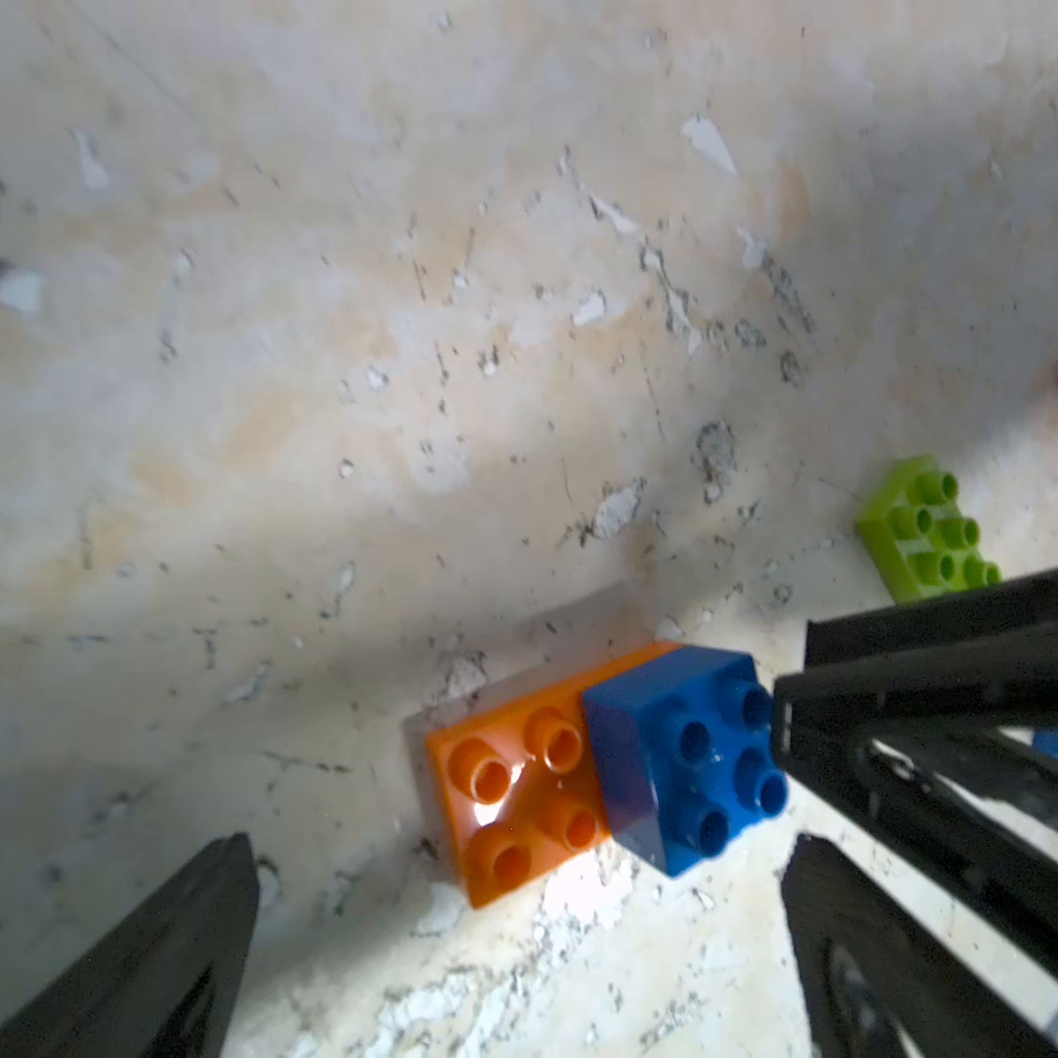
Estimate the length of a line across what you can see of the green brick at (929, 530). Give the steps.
Real size ≈ 3.2 cm
Opposite edges: (871, 558), (963, 515)
Size in the image = √((963 - 871)² + (558 - 515)²) = 102 px
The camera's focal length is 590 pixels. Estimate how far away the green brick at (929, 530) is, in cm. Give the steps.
Depth = focal length · real size / size in the image = 590 · 3.2 / 102 = 18.5 cm
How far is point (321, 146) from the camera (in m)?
0.12
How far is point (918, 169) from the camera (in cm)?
20.7
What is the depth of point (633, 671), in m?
0.13
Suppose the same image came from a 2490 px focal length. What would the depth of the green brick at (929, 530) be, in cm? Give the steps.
Depth = focal length · real size / size in the image = 2490 · 3.2 / 102 = 78.1 cm
